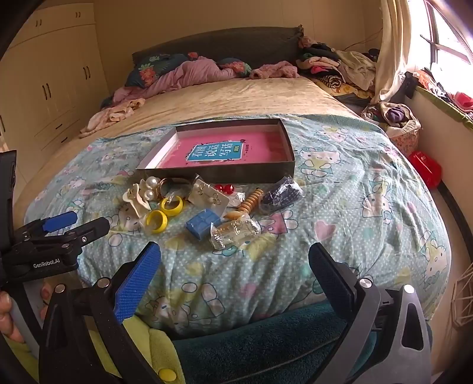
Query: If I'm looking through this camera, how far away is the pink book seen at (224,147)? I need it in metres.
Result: 0.414 metres
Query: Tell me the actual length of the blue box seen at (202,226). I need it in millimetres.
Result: 45 millimetres
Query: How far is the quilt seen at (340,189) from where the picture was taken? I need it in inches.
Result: 10.8 inches
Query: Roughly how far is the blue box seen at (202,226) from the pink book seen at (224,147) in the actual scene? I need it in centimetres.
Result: 23.0 centimetres
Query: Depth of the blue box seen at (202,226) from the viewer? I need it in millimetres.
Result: 242 millimetres
